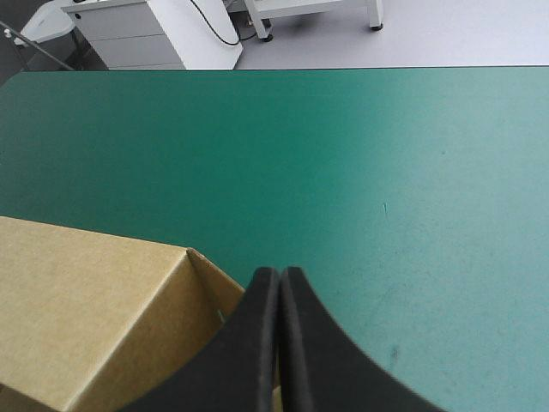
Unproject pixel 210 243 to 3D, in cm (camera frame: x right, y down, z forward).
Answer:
(-7.3, 6.6, 48.7)

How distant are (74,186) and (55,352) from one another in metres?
0.46

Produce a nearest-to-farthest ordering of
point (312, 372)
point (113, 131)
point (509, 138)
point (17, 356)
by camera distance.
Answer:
point (312, 372)
point (17, 356)
point (509, 138)
point (113, 131)

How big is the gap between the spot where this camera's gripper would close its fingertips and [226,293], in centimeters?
14.7

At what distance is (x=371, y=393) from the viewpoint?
0.210 feet

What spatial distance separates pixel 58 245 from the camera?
28.5 cm

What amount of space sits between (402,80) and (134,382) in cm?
46.9

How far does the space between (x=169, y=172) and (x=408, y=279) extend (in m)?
0.35

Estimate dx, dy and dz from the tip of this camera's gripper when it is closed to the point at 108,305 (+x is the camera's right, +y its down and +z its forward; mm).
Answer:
(-93, 34, 114)

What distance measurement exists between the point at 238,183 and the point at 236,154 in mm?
52

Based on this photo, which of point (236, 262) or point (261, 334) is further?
point (236, 262)

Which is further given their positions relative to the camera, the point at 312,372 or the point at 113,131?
the point at 113,131

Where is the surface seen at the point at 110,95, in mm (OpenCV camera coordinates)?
(-289, -160, 753)

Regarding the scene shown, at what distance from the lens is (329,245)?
437 millimetres

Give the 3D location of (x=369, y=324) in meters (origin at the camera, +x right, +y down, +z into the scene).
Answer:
(0.085, 0.123, 0.377)

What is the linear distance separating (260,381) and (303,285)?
4.0 cm

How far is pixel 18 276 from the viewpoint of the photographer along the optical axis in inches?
10.44

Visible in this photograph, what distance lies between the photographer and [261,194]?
1.668 ft

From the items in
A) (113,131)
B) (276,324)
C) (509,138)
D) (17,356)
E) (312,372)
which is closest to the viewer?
(312,372)

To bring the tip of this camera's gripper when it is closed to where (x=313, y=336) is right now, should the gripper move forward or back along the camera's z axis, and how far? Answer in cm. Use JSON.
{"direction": "back", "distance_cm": 4.0}

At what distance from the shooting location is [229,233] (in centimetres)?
48.8

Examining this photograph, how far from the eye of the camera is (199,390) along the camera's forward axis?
64 millimetres

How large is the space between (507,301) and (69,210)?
0.54 meters

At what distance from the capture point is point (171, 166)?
0.59 m

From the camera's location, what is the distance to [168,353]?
261 millimetres

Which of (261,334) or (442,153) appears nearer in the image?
(261,334)

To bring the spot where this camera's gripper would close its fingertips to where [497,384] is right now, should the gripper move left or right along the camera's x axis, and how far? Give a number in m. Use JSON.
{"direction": "right", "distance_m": 0.167}
